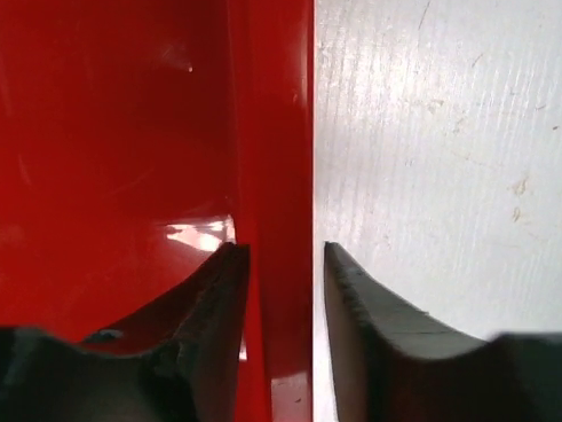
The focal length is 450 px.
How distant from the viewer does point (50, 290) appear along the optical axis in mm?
192

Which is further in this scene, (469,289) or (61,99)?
(469,289)

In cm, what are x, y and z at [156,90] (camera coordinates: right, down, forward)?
(-4.6, -4.5, 16.4)

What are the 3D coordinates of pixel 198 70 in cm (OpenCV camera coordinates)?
(-3.0, -5.1, 16.2)

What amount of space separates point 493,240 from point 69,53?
19.1 centimetres

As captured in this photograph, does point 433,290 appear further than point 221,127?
Yes

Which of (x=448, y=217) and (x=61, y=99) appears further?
(x=448, y=217)

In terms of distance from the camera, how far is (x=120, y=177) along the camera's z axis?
0.577 ft

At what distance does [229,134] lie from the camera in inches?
6.73

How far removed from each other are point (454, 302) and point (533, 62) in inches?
4.35

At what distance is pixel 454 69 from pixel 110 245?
156 millimetres

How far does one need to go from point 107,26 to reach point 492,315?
0.21 meters

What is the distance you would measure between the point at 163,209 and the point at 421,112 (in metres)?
0.11

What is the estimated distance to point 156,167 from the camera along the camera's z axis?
17.5 centimetres

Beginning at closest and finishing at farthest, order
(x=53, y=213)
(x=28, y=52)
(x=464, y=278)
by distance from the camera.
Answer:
(x=28, y=52) < (x=53, y=213) < (x=464, y=278)

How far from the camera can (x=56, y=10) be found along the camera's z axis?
0.15m

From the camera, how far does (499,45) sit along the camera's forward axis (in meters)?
0.17

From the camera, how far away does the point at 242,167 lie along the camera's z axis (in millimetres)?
175

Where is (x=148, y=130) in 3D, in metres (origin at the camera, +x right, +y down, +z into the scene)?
(-0.050, -0.031, 0.170)

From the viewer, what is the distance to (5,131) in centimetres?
16.7

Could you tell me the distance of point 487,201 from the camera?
0.640 feet

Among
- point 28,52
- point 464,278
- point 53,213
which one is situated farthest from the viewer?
point 464,278

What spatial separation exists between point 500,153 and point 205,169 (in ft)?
0.40
